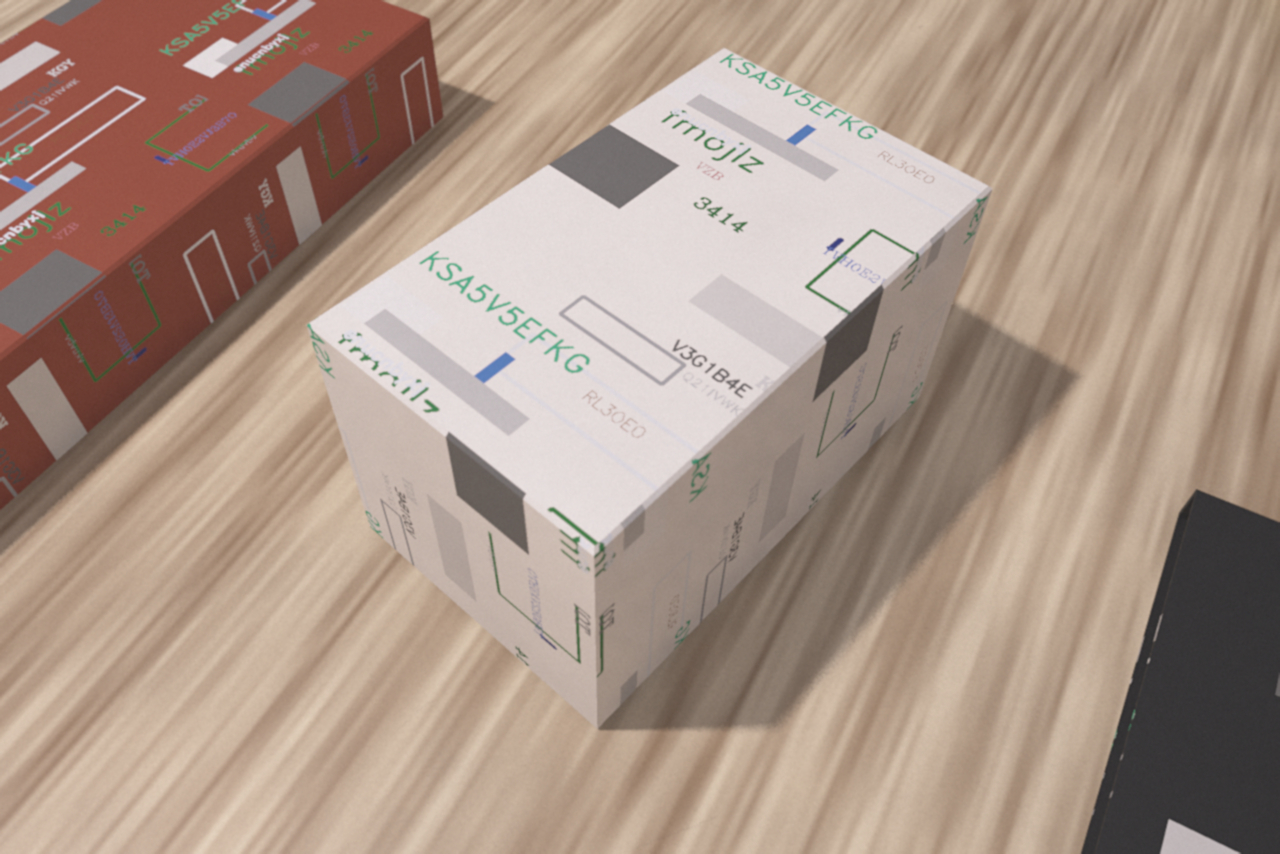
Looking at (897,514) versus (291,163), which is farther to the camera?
(291,163)

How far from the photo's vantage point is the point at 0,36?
14.16 inches

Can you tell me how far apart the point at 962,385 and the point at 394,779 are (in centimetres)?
16.4

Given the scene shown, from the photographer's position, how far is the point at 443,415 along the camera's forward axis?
0.18m

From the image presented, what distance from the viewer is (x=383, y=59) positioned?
0.30m

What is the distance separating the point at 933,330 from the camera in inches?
9.78

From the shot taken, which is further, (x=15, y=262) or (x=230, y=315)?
(x=230, y=315)

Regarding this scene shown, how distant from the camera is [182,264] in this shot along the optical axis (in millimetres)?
266

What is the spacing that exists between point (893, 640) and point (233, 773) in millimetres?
135

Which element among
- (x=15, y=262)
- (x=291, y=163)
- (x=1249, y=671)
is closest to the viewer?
(x=1249, y=671)

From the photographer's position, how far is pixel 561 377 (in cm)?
18.8

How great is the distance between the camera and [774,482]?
21.9 cm

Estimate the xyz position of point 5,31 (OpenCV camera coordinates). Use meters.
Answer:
(-0.207, -0.129, 0.361)

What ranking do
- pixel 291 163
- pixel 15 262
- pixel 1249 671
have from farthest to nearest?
pixel 291 163
pixel 15 262
pixel 1249 671

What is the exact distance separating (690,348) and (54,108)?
193 mm

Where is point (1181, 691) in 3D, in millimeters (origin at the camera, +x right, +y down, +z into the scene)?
(106, 52, 217)

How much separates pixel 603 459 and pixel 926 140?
207mm

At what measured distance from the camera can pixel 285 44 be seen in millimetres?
301

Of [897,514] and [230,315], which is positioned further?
[230,315]

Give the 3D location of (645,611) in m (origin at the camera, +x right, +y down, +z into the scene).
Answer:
(0.001, 0.034, 0.202)

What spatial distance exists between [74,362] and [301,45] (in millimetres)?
109

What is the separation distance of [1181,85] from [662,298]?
0.817 feet

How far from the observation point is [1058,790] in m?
0.21
